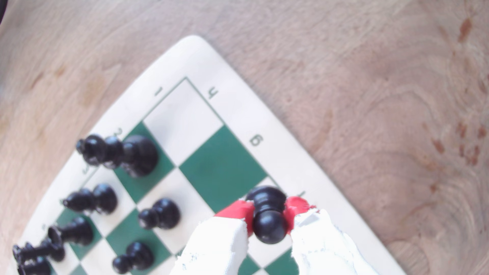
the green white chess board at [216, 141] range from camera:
17.2 cm.
